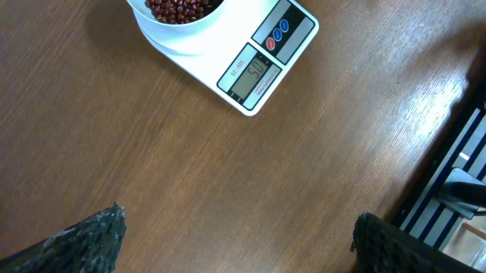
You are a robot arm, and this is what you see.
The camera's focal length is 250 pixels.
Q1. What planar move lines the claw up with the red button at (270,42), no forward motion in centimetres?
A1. The in-plane displacement between the gripper axis and the red button at (270,42) amounts to 3.4cm to the right and 4.3cm up.

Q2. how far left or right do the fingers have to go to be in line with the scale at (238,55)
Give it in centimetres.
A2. The left/right displacement of the scale at (238,55) relative to the tool tip is 0.6cm to the left.

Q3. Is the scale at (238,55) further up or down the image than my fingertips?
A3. In the image, the scale at (238,55) appears further up.

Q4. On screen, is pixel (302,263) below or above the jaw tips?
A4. In the photo, pixel (302,263) is below the jaw tips.

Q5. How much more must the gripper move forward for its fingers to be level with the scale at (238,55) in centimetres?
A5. Looking down the gripper's axis, the fingertips are behind the scale at (238,55) by 24.9cm.

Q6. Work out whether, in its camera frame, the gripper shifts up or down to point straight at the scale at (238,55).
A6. To point straight at the scale at (238,55), the robot's hand shifts in its camera picture up.

